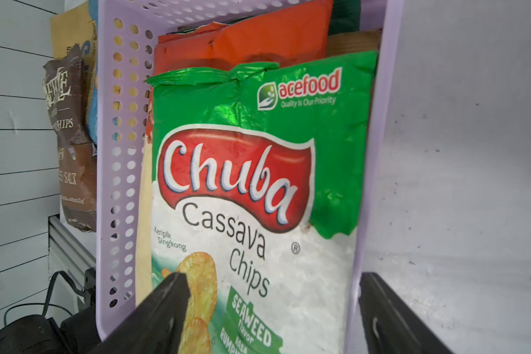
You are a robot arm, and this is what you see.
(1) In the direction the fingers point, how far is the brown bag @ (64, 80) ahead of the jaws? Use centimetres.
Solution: 30.6 centimeters
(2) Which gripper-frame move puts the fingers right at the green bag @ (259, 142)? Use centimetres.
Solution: 1.0 centimeters left; 2.5 centimeters up; 7.4 centimeters forward
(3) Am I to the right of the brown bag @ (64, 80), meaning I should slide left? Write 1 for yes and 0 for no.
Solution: 1
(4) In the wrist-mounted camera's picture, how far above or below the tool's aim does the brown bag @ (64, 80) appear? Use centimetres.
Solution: 1.5 centimeters up
